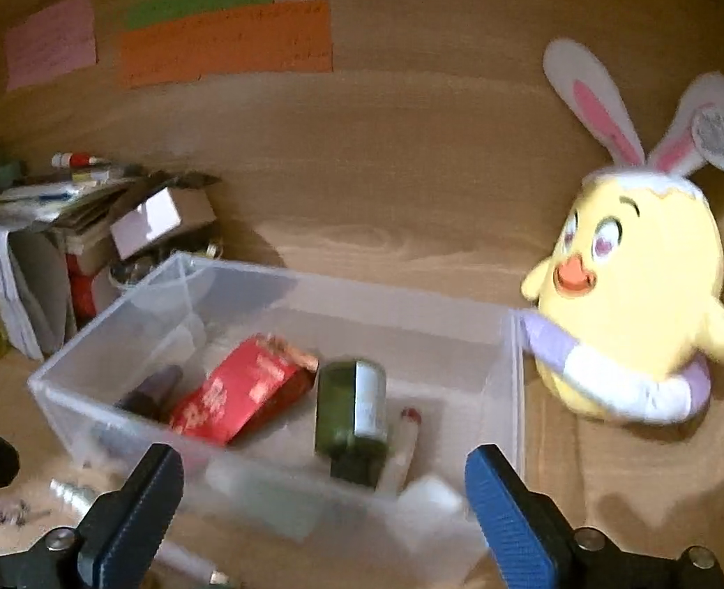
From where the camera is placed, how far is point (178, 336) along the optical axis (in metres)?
0.319

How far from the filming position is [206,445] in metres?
0.166

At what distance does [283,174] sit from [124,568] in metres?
0.351

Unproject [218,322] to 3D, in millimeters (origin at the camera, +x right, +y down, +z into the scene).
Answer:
(-116, 21, 337)

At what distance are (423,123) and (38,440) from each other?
387mm

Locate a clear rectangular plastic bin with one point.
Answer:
[274, 497]

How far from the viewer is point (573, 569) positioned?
0.062m

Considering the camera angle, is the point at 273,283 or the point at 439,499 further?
the point at 273,283

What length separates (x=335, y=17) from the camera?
0.973 feet

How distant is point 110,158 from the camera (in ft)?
1.246

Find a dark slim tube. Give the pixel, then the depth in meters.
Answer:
(155, 390), 0.264 meters

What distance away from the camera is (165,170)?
0.382 m

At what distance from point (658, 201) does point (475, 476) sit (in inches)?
8.60

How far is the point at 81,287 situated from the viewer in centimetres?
33.3

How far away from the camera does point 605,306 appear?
0.231 m

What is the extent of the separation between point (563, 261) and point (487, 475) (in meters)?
0.219

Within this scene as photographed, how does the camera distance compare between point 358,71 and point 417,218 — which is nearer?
point 358,71

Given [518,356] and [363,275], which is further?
[363,275]

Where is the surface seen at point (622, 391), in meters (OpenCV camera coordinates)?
(0.148, 0.050, 0.207)
